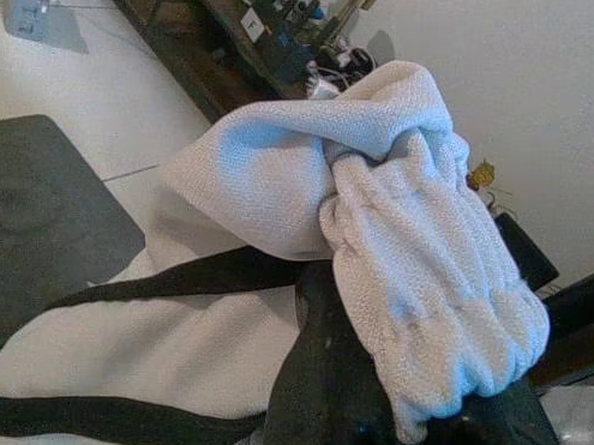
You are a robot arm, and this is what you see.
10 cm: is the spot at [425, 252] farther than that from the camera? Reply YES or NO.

NO

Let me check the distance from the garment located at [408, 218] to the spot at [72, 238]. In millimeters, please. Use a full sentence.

The spot at [72, 238] lies at a distance from the garment located at [408, 218] of about 633 mm.

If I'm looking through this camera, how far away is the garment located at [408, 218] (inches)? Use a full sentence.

In camera coordinates, the garment located at [408, 218] has a depth of 2.8 in.

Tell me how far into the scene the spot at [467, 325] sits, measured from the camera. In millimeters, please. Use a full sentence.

The spot at [467, 325] sits 64 mm from the camera.

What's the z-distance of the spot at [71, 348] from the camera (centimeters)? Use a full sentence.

Along the camera's viewing axis, the spot at [71, 348] is 14.1 cm out.

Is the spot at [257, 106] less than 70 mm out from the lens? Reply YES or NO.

NO

